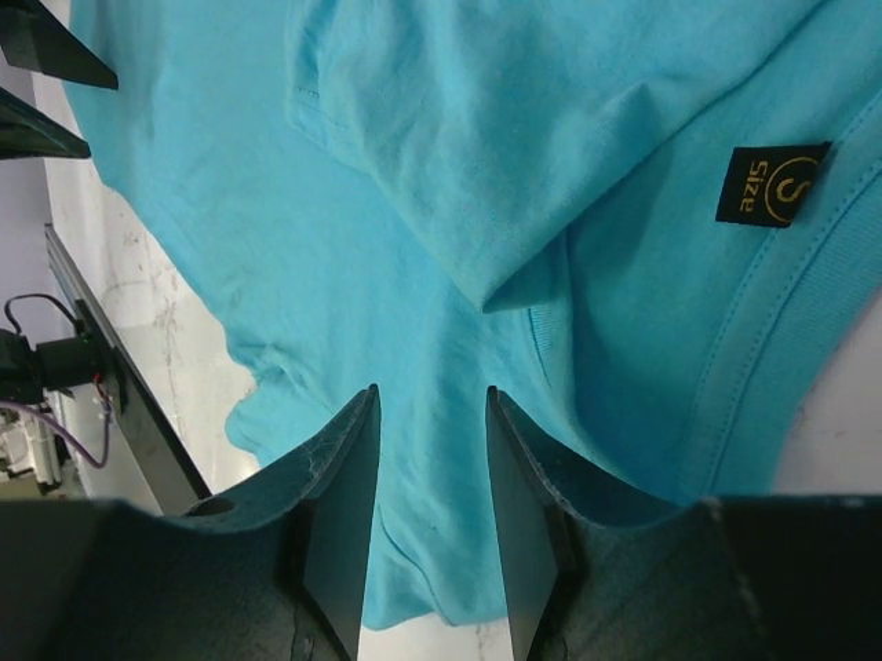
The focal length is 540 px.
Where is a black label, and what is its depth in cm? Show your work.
Location: (766, 185)
Endpoints: (769, 226), (776, 148)
Apparent size = √((776 − 769)² + (226 − 148)²) = 78 px
Actual size ≈ 1.6 cm
Distance from the camera = focal length × actual size ÷ apparent size = 540 × 1.6 ÷ 78 = 11.1 cm
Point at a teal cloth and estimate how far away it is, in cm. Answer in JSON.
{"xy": [436, 203], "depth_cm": 15.0}
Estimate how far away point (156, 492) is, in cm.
60.9
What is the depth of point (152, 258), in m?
0.464
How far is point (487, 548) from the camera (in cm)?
20.6
